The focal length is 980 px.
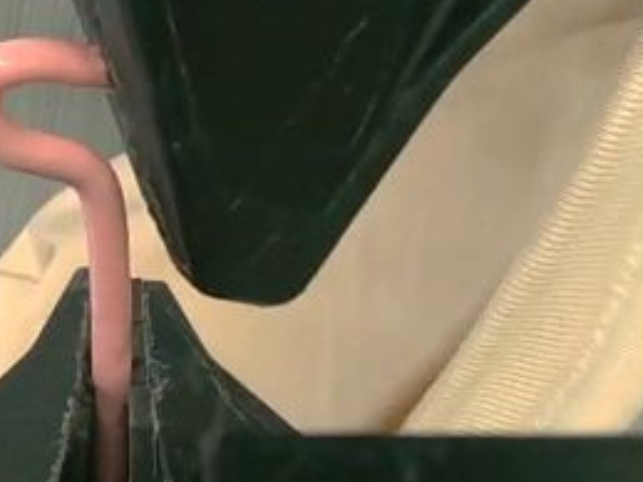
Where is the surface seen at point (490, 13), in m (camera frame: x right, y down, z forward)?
(0.014, -0.019, 0.086)

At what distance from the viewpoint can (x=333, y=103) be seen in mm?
86

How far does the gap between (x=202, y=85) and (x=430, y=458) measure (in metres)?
0.047

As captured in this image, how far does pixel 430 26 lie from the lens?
0.085 meters

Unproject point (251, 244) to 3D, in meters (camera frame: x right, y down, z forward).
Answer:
(-0.007, 0.000, 0.093)

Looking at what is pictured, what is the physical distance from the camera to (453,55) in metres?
0.088

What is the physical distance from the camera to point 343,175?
0.092 meters

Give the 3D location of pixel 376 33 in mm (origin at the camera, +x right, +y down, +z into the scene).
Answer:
(4, -17, 83)

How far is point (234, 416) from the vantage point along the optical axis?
0.294ft

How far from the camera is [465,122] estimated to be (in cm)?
40.1

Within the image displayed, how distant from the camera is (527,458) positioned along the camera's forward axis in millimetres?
37

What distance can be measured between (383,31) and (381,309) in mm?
348

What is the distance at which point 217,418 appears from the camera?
8.9 cm

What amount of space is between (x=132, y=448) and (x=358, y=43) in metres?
0.039

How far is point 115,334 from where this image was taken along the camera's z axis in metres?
0.109
